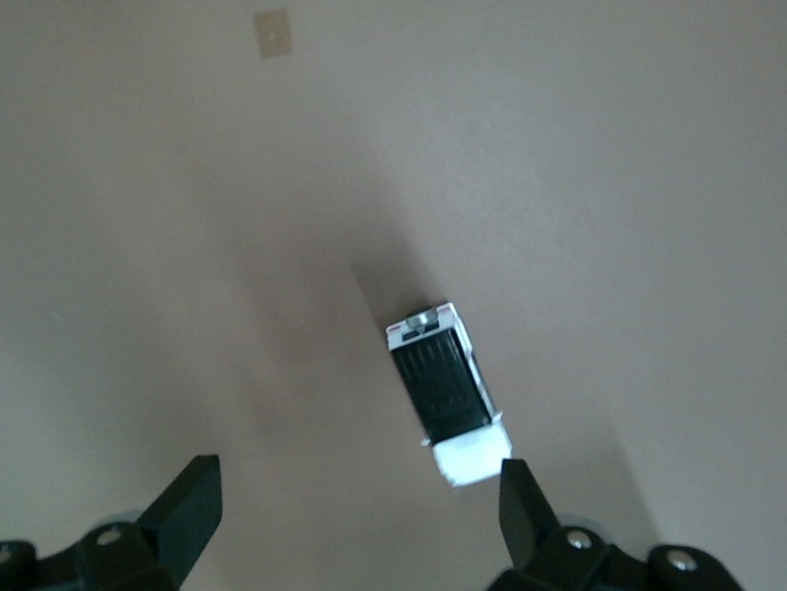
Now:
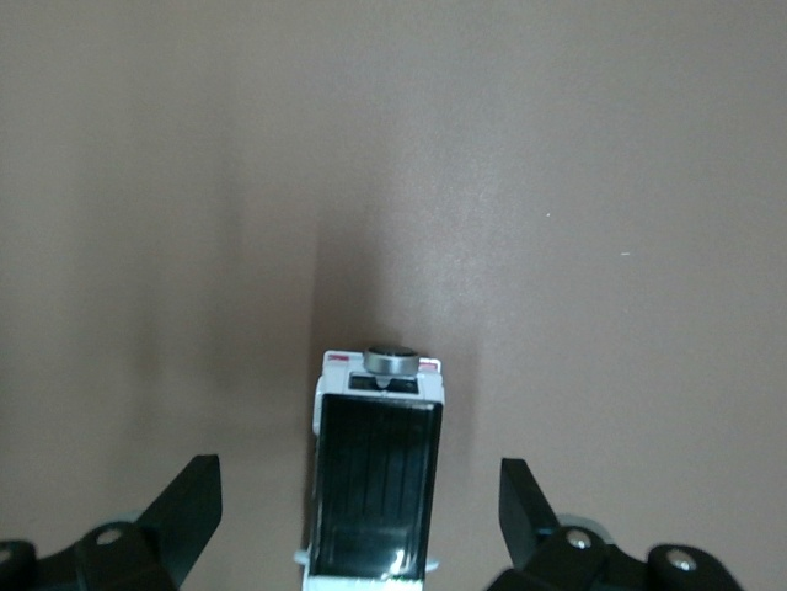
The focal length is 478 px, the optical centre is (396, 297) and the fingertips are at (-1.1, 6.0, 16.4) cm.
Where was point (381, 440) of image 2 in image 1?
[431, 360]
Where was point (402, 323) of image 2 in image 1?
[423, 286]
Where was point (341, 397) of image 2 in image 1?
[400, 348]
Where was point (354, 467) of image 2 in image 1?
[424, 379]
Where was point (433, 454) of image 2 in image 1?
[462, 354]
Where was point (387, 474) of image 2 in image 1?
[443, 375]
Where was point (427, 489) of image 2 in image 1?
[469, 375]
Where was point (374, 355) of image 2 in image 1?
[410, 318]
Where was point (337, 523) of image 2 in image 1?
[430, 413]
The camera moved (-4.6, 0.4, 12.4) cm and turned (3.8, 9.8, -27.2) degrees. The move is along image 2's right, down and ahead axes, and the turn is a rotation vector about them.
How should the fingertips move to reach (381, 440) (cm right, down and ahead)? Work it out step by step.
In image 1: (431, 360)
Lens distortion: small
With the camera's turn undone = (431, 360) rotated by (-3.8, -9.8, 27.2) degrees = (311, 382)
Parallax in x = 311 − 381 = -70 px
Pixels from centre = 311 − 396 = -85 px
Depth = (focal length × move right − pixels from centre × move ahead) / parallax = (478 × (-4.6) − (-85) × 12.4) / (-70) = (-2198.8 − (-1054)) / (-70) = -1144.8 / (-70) = 16.4 cm
Right of the camera = (x − centre x) × depth / focal length = (381 − 396) × 16.4 / 478 = -0.5 cm
Down from the camera = (y − centre y) × depth / focal length = (440 − 297) × 16.4 / 478 = 4.9 cm
Offset = (right, down, depth) − fingertips = (-0.5, 4.9, 16.4) − (-1.1, 6.0, 16.4) = (0.6, -1.1, 0.0) cm
Would closing now pinch that exact spot? maybe
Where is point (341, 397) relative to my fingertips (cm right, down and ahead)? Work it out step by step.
In image 1: (400, 348)
Lens distortion: small
With the camera's turn undone = (400, 348) rotated by (-3.8, -9.8, 27.2) degrees = (288, 357)
Parallax in x = 288 − 341 = -53 px
Pixels from centre = 288 − 396 = -108 px
Depth = (focal length × move right − pixels from centre × move ahead) / parallax = (478 × (-4.6) − (-108) × 12.4) / (-53) = (-2198.8 − (-1339.2)) / (-53) = -859.6 / (-53) = 16.2 cm
Right of the camera = (x − centre x) × depth / focal length = (341 − 396) × 16.2 / 478 = -1.9 cm
Down from the camera = (y − centre y) × depth / focal length = (397 − 297) × 16.2 / 478 = 3.4 cm
Offset = (right, down, depth) − fingertips = (-1.9, 3.4, 16.2) − (-1.1, 6.0, 16.4) = (-0.8, -2.6, -0.2) cm
Would closing now pinch that exact spot? no
